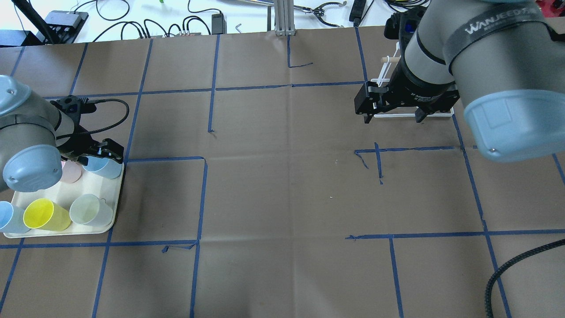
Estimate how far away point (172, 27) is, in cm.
120.6
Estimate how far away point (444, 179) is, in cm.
83.0
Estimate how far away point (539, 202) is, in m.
0.80
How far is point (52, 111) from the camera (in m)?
0.58
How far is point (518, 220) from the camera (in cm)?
77.6
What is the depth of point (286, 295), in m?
0.73
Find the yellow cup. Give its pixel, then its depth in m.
(41, 213), 0.808 m
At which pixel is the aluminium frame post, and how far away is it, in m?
(285, 25), 1.031 m
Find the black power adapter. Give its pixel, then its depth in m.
(219, 24), 1.202 m
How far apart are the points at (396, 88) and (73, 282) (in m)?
0.86
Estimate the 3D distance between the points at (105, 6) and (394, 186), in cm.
135.5
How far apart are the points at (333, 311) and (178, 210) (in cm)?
46.9
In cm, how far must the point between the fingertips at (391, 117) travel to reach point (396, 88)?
13.4
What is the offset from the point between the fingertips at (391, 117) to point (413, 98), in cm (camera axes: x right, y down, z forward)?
-1.7, -0.8, -13.5
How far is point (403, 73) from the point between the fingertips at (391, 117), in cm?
16.3
